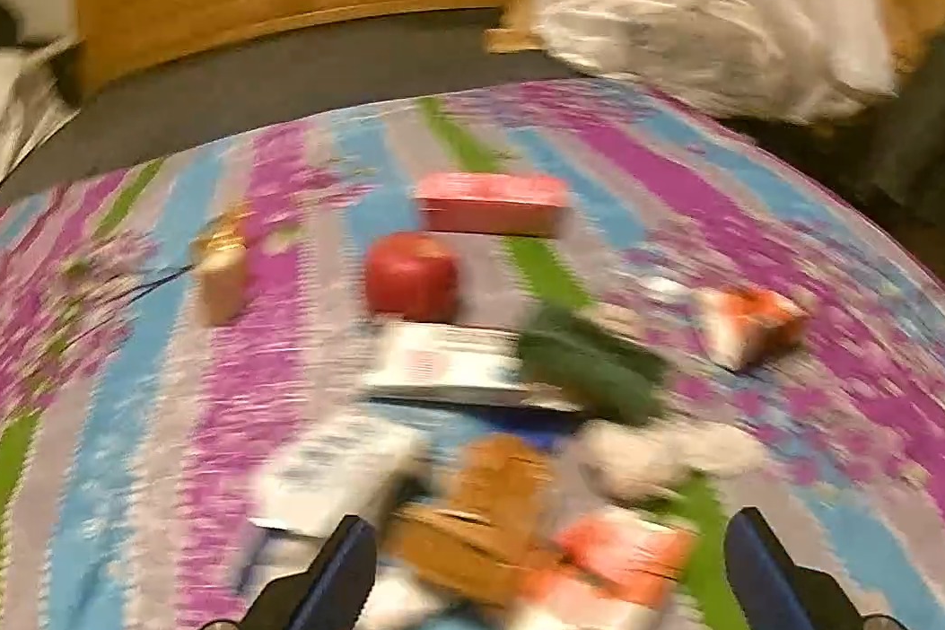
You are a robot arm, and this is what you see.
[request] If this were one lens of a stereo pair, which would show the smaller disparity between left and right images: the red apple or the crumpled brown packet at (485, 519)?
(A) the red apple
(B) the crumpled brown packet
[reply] (A) the red apple
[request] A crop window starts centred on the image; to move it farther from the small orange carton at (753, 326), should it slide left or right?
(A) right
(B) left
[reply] (B) left
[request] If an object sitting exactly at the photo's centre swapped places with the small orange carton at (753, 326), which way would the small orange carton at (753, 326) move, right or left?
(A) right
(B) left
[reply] (B) left
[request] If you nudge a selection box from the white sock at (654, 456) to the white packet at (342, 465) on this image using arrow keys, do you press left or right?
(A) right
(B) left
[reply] (B) left
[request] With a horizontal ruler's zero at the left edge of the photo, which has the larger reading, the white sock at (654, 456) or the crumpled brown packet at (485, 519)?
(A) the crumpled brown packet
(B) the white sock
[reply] (B) the white sock
